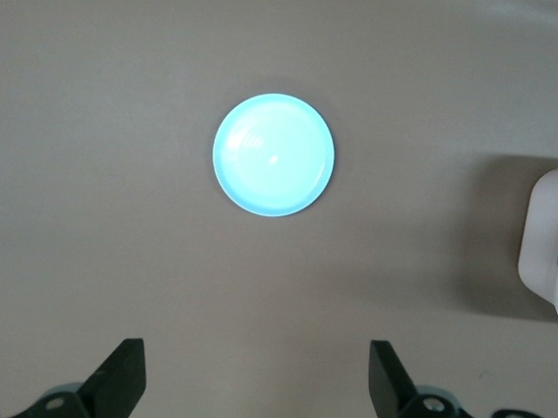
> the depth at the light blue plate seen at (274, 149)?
The light blue plate seen at (274, 149) is at a depth of 60 centimeters.
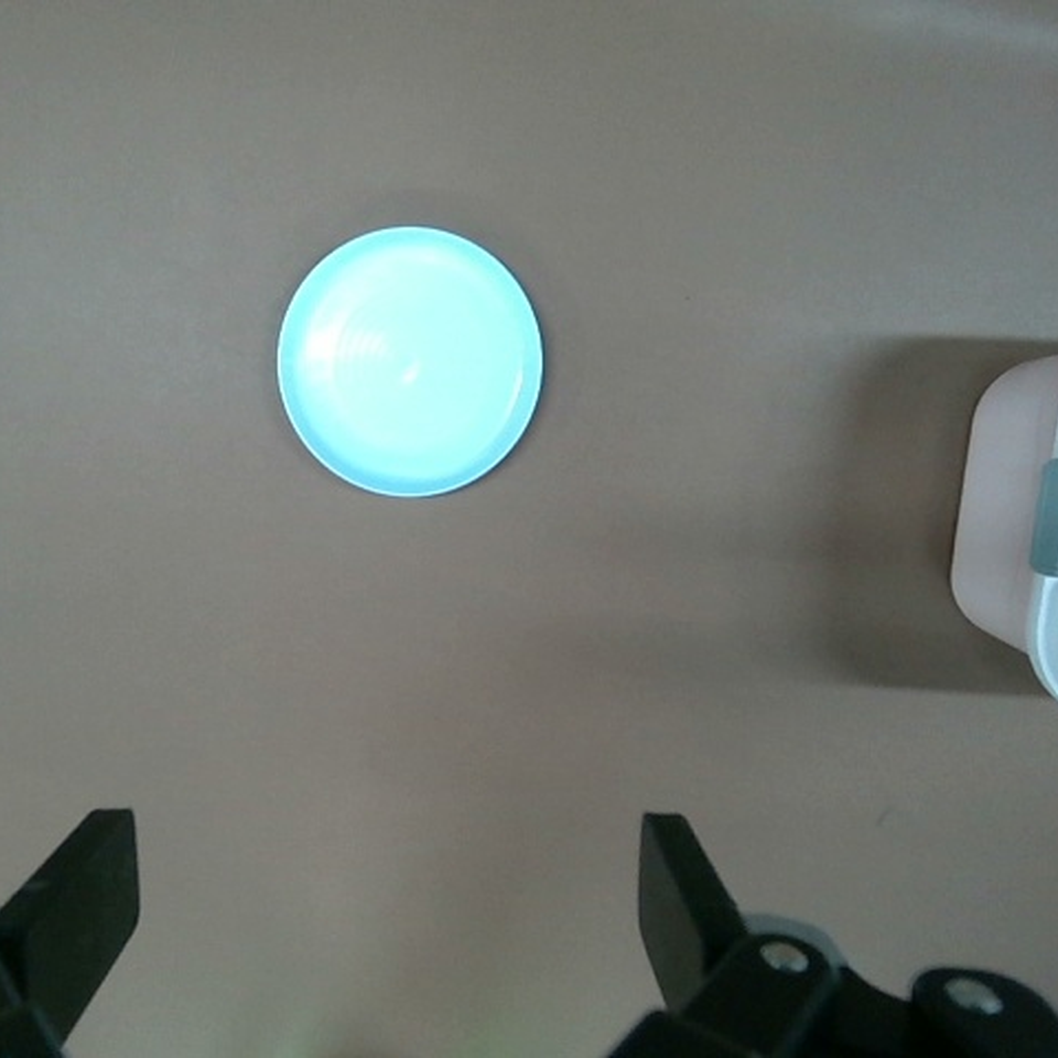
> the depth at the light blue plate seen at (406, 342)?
The light blue plate seen at (406, 342) is at a depth of 61 centimeters.
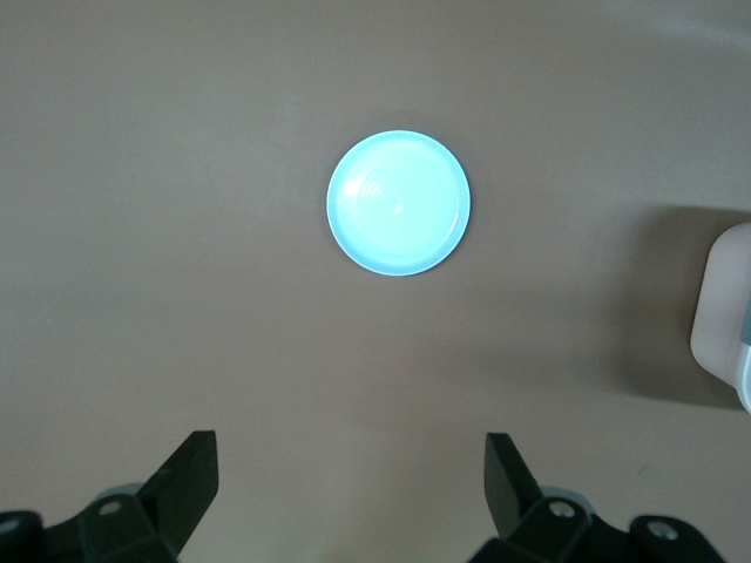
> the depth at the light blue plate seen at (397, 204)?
The light blue plate seen at (397, 204) is at a depth of 60 centimeters.
